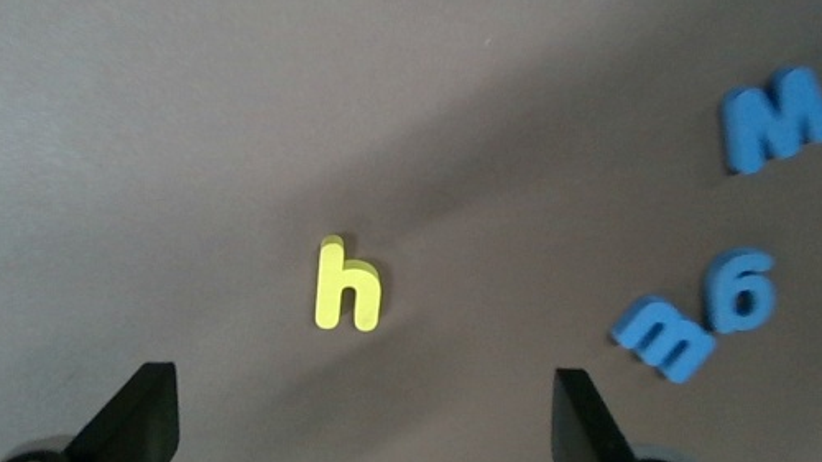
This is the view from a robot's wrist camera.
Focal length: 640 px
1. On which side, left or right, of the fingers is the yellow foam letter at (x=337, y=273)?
left
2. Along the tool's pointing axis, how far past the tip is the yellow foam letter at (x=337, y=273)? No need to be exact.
3 inches
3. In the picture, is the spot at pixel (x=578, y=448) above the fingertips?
no
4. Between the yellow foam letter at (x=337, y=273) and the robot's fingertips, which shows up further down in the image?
the robot's fingertips
